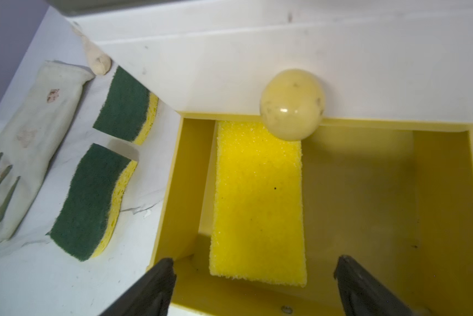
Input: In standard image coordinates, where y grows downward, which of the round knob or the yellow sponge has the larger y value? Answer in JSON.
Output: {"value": "the yellow sponge"}
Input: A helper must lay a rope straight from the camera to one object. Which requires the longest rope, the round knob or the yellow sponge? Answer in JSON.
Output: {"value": "the yellow sponge"}
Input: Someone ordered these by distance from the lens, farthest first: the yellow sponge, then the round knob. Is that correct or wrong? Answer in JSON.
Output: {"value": "correct"}
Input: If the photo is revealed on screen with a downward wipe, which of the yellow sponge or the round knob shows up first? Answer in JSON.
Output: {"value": "the round knob"}
